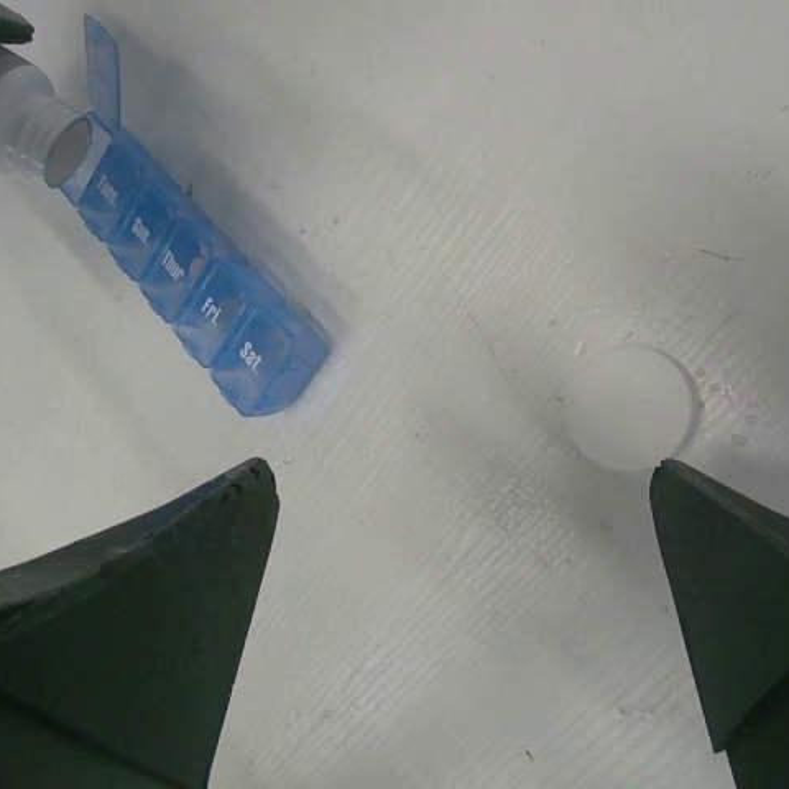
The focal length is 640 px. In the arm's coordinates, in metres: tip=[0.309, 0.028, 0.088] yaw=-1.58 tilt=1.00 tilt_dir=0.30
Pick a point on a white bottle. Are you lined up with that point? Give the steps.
White bottle: pixel (10, 124)
Where the gripper would land, going straight down: (555, 461)
Error right in the image ≈ -0.211 m
Error up in the image ≈ 0.133 m
Image right, in the arm's axes = (cos(yaw), sin(yaw)) = (cos(-1.58), sin(-1.58)) = (-0.009, -1.000)
Image up, in the arm's axes = (-sin(yaw), cos(yaw)) = (1.000, -0.009)
Move = error right × image right + error up × image up = -0.211 × (-0.009, -1.000) + 0.133 × (1.000, -0.009) = (0.135, 0.210) m
Goal = tip + move = (0.309, 0.028) + (0.135, 0.210) = (0.444, 0.238) m
Distance to move = √(0.135² + 0.210²) = 0.250 m
Lined up (within 0.02 m)? 0.250 ≥ 0.02, so no
